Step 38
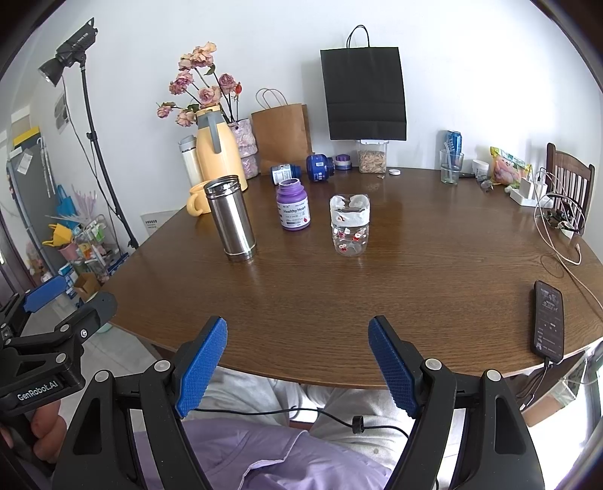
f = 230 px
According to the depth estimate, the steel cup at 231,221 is 38.5 cm from the camera.
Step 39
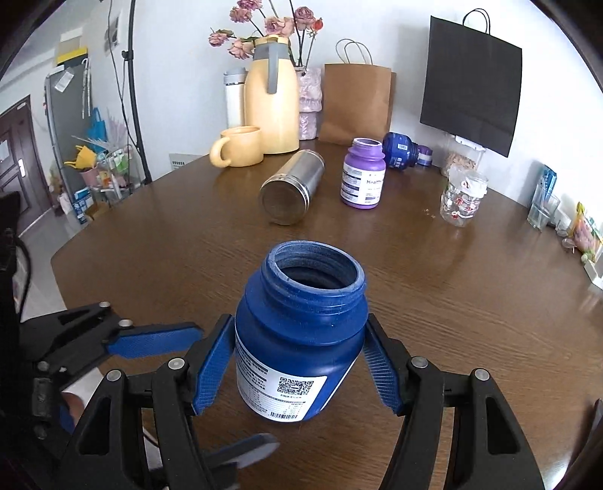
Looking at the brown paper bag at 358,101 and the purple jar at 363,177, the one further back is the brown paper bag.
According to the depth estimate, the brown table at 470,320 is 18.7 cm from the camera.
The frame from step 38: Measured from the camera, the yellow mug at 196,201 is 60.8 cm away.
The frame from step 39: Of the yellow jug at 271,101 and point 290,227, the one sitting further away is the yellow jug at 271,101.
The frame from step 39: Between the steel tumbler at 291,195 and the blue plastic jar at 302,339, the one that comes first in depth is the blue plastic jar.
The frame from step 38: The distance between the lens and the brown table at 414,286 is 30.8 cm.
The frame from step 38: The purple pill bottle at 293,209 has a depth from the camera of 45.3 cm.
